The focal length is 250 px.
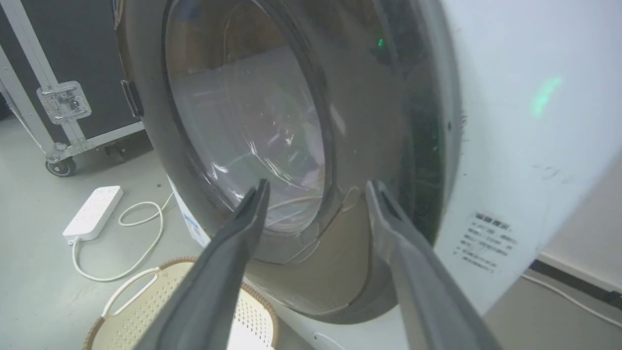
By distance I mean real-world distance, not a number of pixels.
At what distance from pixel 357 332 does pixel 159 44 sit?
1.561 ft

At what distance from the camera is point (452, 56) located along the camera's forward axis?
0.13 meters

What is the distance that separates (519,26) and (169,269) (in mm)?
620

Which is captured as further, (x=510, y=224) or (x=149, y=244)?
(x=149, y=244)

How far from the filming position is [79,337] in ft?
1.68

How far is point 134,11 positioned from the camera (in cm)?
28.8

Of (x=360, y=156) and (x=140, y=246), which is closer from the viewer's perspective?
(x=360, y=156)

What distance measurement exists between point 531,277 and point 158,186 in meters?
1.28

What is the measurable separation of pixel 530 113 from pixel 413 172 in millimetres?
68

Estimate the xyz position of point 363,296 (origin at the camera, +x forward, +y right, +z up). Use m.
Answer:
(0.200, 0.043, -0.100)

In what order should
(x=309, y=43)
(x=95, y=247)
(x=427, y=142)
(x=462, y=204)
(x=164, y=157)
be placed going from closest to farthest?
1. (x=427, y=142)
2. (x=309, y=43)
3. (x=462, y=204)
4. (x=164, y=157)
5. (x=95, y=247)

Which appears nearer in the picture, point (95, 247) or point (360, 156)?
point (360, 156)

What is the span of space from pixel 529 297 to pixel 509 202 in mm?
710

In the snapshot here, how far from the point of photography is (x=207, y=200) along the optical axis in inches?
16.03

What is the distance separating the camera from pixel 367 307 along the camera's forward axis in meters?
0.20

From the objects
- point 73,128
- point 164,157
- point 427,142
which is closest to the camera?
point 427,142

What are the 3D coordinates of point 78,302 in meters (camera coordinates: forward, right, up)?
(0.577, -0.580, -0.320)

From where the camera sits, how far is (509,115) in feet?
0.42

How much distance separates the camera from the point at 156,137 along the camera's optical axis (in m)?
0.41

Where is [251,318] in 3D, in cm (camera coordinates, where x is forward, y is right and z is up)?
(50.3, -12.4, -30.0)

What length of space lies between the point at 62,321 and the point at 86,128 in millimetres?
666

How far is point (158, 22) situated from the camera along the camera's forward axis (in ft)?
0.94

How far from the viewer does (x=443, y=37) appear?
12.5 cm
